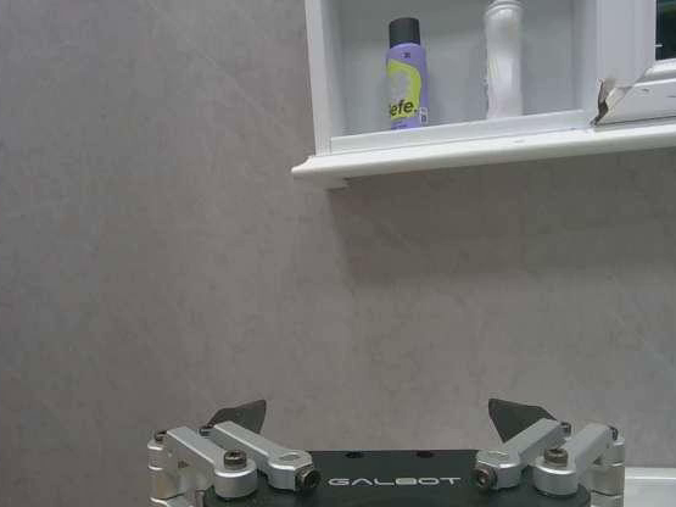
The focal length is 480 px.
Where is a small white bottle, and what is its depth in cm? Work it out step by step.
Pixel: (499, 42)
Endpoints: (488, 59), (522, 59)
Span in the image = 522 - 488 = 34 px
Real span ~ 3.4 cm
Distance = focal length * real span / span in the image = 480 * 3.4 / 34 = 48.0 cm
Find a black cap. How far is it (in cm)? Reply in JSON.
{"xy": [404, 29], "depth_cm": 49.7}
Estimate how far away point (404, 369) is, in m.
0.613
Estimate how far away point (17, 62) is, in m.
0.672
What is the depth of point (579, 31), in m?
0.489
